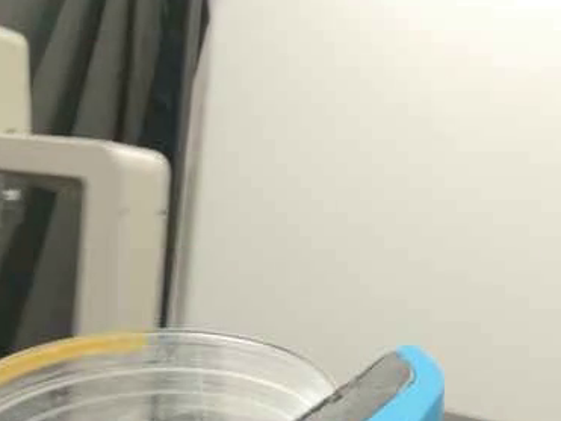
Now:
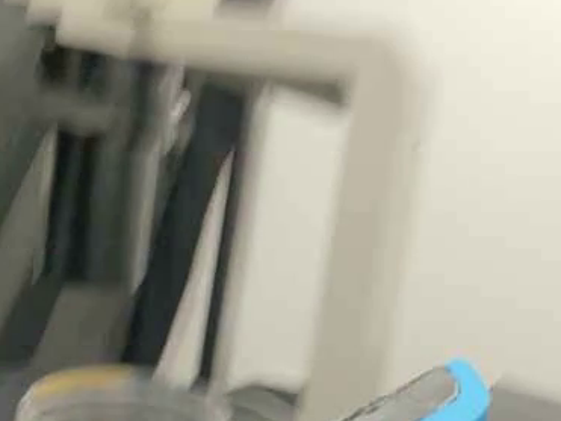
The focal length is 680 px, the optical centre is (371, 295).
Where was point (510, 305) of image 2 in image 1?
[414, 327]
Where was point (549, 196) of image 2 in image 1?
[442, 227]
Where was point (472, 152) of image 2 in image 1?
[374, 191]
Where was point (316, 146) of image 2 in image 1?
[240, 191]
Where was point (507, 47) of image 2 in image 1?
[397, 97]
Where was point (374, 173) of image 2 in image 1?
[94, 242]
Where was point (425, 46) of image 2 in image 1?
[328, 99]
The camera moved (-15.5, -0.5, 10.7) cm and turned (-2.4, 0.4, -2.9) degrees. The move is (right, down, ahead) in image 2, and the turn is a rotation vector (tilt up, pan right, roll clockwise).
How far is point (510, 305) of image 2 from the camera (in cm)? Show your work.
In image 1: (414, 327)
Lens distortion: small
Without the rotation = (414, 327) rotated by (2.4, -0.4, 2.9) degrees = (408, 301)
Shift in x = 408 - 510 = -102 px
Pixels from centre = 408 - 371 = 37 px
Depth = (focal length * move right - pixels from centre * move ahead) / shift = (680 * (-15.5) - 37 * 10.7) / (-102) = (-10540 - 395.9) / (-102) = -10935.9 / (-102) = 107.2 cm
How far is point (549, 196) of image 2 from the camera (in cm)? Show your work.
In image 1: (442, 227)
Lens distortion: small
Without the rotation = (442, 227) rotated by (2.4, -0.4, 2.9) degrees = (442, 202)
Shift in x = 442 - 549 = -107 px
Pixels from centre = 442 - 371 = 71 px
Depth = (focal length * move right - pixels from centre * move ahead) / shift = (680 * (-15.5) - 71 * 10.7) / (-107) = (-10540 - 759.7) / (-107) = -11299.7 / (-107) = 105.6 cm
